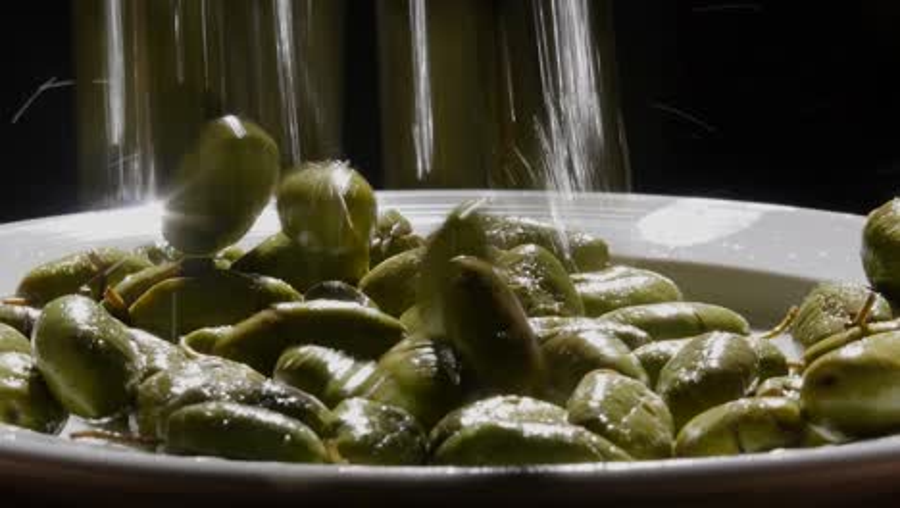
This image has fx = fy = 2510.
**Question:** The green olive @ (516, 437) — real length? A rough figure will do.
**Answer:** around 27 mm

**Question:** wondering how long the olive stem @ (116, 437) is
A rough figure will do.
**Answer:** Looks like 12 mm.

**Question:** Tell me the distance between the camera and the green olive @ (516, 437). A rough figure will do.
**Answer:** Maybe 338 mm.

